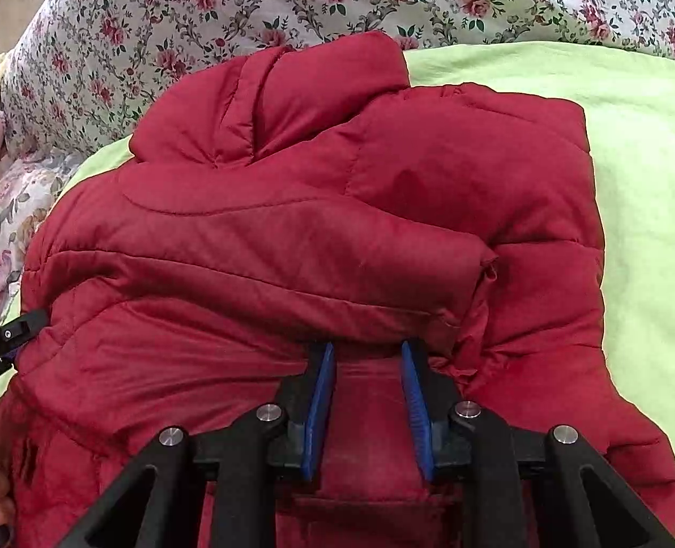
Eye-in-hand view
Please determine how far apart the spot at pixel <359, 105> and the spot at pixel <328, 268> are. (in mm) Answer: 154 millimetres
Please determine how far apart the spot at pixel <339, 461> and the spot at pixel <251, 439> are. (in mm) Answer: 25 millimetres
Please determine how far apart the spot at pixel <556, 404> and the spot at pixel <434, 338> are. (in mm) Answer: 44 millimetres
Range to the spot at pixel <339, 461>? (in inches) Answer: 3.0 inches
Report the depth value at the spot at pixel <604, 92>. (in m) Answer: 0.172 metres
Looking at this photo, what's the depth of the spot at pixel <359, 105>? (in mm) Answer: 206 millimetres
